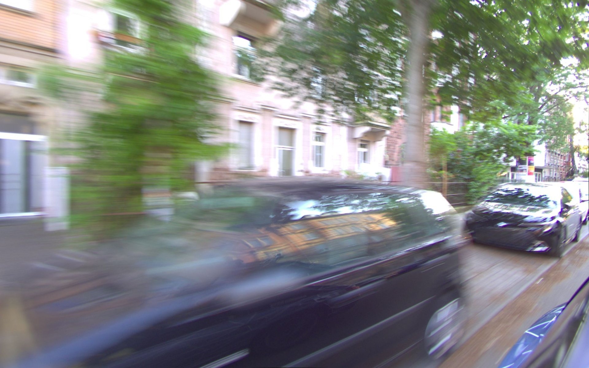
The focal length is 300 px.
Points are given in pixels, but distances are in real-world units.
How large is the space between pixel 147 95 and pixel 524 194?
29.8ft

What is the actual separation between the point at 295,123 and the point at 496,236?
31.6 ft

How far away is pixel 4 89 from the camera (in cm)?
792

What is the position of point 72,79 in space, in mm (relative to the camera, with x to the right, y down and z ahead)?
(-2284, -1021, 3188)

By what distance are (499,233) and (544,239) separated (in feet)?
2.28

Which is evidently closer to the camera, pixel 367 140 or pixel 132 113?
pixel 132 113

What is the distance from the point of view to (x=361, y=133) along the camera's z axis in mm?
17083

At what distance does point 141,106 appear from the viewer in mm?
4647

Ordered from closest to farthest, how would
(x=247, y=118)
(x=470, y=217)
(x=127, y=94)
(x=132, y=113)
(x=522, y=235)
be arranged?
(x=127, y=94) → (x=132, y=113) → (x=522, y=235) → (x=470, y=217) → (x=247, y=118)

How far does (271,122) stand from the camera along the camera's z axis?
43.8 feet

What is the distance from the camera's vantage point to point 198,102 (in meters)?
4.60

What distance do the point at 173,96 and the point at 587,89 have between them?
29.6 m

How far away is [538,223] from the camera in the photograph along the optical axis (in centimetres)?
583

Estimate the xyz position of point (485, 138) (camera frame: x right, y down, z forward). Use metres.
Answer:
(9.57, -1.97, 14.99)

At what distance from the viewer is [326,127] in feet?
51.3

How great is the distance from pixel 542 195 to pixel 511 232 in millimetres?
3479

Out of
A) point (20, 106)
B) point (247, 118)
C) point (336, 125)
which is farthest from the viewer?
point (336, 125)

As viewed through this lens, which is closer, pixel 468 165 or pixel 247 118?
pixel 247 118

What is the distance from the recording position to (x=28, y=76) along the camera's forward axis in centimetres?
278

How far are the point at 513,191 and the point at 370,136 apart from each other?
10.8 meters

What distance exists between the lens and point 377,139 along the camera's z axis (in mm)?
18537

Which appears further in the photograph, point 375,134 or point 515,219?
point 375,134

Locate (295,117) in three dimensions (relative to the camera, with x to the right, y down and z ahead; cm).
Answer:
(24, -283, 1420)
